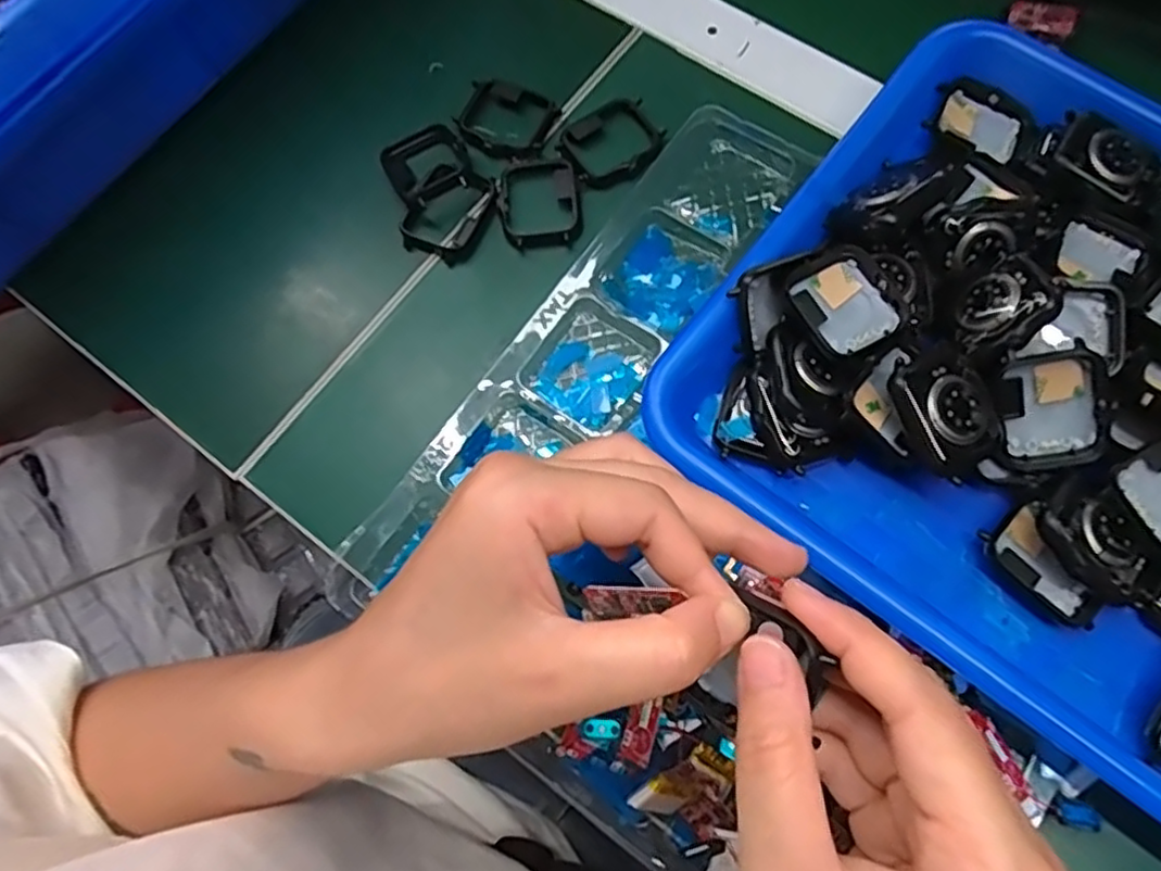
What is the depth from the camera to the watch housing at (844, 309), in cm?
26.9
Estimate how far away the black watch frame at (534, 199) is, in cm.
33.2
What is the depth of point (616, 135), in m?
0.334
